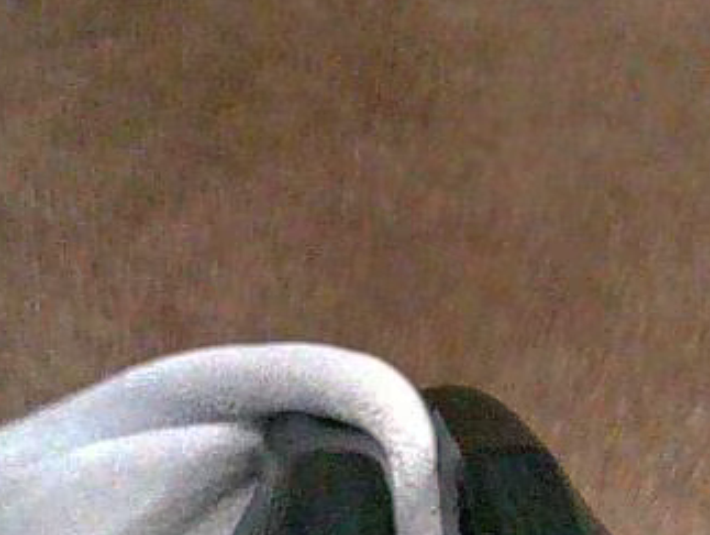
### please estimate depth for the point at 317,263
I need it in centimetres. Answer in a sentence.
Relative to the camera, the point at 317,263 sits at a depth of 14.6 centimetres.

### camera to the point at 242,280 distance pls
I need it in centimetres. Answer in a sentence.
Measured from the camera, the point at 242,280 is 13.7 centimetres away.

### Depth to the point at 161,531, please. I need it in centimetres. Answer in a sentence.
Measured from the camera, the point at 161,531 is 9.8 centimetres away.

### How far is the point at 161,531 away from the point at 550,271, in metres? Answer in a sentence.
The point at 161,531 and the point at 550,271 are 0.088 metres apart.

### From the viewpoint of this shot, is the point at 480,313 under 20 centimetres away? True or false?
true

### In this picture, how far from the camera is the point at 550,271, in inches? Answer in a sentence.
Seen from the camera, the point at 550,271 lies at a depth of 6.3 inches.

